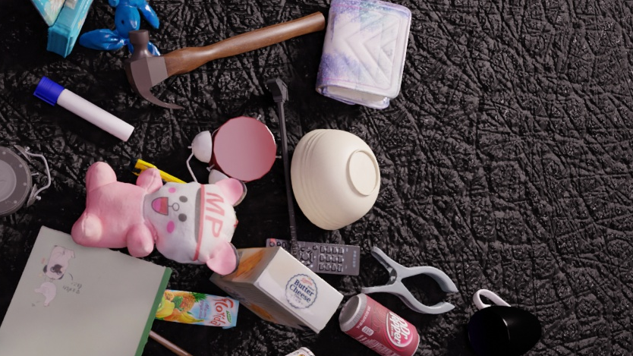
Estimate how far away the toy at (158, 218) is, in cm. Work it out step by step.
Edge pixels: (72, 225), (237, 260)
Actual span across the line of sight: about 21.8 cm
Span in the image = sqrt((237 - 72)^2 + (260 - 225)^2) = 169 px
Focal length: about 700 px
Distance = focal length * actual span / span in the image = 700 * 21.8 / 169 = 90.3 cm
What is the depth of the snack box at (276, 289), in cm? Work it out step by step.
Edge pixels: (238, 250), (331, 318)
Actual span across the line of sight: about 15.0 cm
Span in the image = sqrt((331 - 238)^2 + (318 - 250)^2) = 115 px
Distance = focal length * actual span / span in the image = 700 * 15.0 / 115 = 91.3 cm
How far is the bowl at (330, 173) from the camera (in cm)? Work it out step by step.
Edge pixels: (335, 129), (335, 230)
Actual span across the line of sight: about 14.6 cm
Span in the image = 230 - 129 = 101 px
Distance = focal length * actual span / span in the image = 700 * 14.6 / 101 = 101.2 cm
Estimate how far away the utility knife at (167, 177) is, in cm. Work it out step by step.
Edge pixels: (132, 162), (245, 196)
Actual span across the line of sight: about 16.3 cm
Span in the image = sqrt((245 - 132)^2 + (196 - 162)^2) = 118 px
Distance = focal length * actual span / span in the image = 700 * 16.3 / 118 = 96.7 cm
